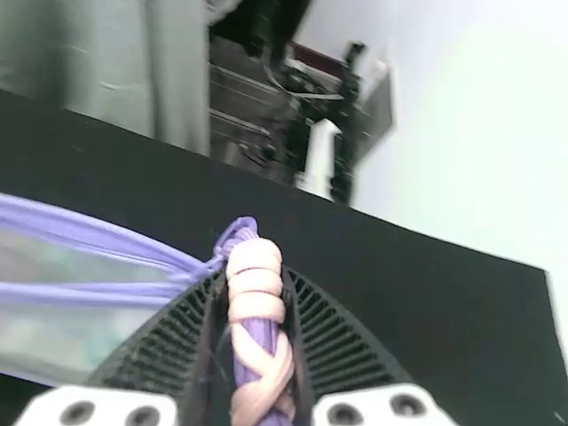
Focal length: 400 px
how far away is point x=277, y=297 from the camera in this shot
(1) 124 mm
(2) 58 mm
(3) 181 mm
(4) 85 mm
1
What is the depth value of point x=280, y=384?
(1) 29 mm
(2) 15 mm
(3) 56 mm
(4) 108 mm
4
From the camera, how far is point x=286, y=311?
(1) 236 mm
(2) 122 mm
2
